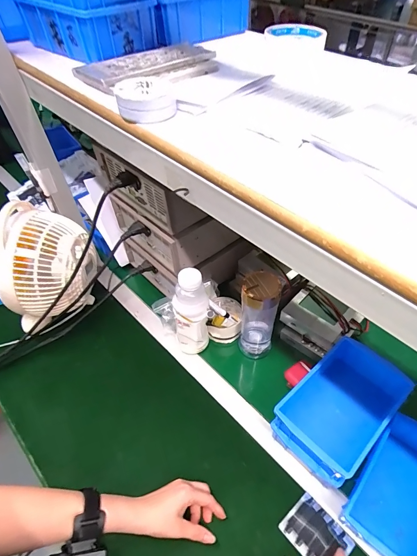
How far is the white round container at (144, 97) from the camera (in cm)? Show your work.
Endpoints: (115, 100), (176, 100)
Physical span ≈ 7.0 cm
Span in pixels = 176 - 115 = 61 px
Focal length ≈ 320 px
Depth = focal length · physical span / span in pixels = 320 · 7.0 / 61 = 36.7 cm
